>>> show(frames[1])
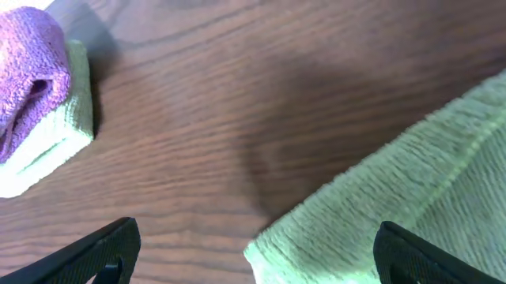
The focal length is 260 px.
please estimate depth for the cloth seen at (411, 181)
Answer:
0.103 m
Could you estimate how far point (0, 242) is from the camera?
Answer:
0.282 m
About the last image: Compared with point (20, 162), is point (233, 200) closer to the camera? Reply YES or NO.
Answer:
YES
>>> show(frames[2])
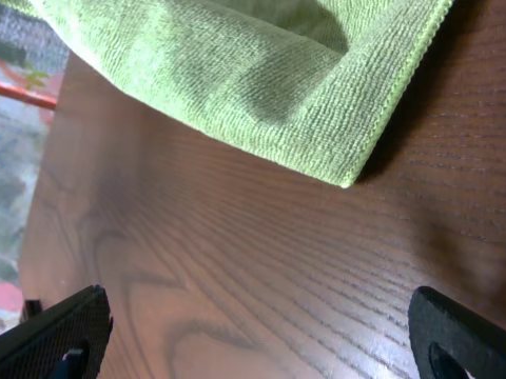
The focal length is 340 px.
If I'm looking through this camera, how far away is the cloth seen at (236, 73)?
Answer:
0.147 m
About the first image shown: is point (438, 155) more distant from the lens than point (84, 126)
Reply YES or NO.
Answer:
NO
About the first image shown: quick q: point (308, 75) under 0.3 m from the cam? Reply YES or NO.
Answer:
YES
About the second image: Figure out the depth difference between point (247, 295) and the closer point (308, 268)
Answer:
0.027 m
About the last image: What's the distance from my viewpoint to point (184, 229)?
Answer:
0.249 m
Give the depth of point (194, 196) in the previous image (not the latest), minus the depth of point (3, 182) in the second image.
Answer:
-0.865 m
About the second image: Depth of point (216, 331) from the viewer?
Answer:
0.198 m
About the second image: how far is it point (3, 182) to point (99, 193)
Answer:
0.830 m
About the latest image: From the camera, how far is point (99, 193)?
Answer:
0.424 m
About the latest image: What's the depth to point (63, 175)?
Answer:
0.613 m
